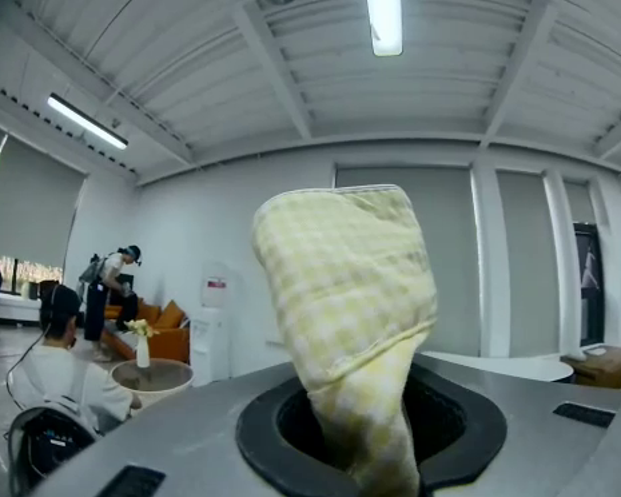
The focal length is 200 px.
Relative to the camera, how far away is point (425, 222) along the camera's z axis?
1.773 meters

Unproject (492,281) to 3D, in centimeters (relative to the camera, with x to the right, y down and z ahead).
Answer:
(159.5, 29.9, 132.3)

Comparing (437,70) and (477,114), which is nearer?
(437,70)

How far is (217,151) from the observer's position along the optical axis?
2549 mm

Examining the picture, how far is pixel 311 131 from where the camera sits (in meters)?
2.019

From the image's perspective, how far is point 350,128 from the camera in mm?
1899

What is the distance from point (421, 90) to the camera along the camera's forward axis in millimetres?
1342

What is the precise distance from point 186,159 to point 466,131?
3.447 metres

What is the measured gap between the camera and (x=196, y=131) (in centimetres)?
230.7

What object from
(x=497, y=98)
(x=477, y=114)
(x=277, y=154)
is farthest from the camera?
(x=277, y=154)

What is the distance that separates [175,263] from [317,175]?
2.158 meters

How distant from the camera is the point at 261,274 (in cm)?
210.2

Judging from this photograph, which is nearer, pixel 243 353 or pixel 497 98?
pixel 497 98

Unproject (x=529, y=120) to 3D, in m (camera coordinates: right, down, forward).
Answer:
(2.112, -1.377, 1.076)

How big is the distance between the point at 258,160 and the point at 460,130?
7.631 feet

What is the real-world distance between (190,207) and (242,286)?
146.3 cm

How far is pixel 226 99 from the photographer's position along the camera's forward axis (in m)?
1.818
